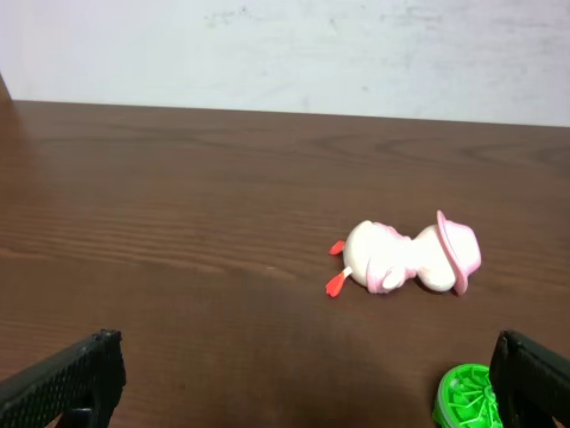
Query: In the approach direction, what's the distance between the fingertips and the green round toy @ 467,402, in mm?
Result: 79
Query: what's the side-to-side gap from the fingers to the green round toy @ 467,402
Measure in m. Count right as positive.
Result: 0.095
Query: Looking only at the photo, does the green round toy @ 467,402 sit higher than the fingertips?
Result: no
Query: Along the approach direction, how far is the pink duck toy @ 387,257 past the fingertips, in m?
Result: 0.183
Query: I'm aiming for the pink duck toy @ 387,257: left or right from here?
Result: right
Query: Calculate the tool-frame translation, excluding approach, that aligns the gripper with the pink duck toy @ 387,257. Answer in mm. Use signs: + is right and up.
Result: 66, -89
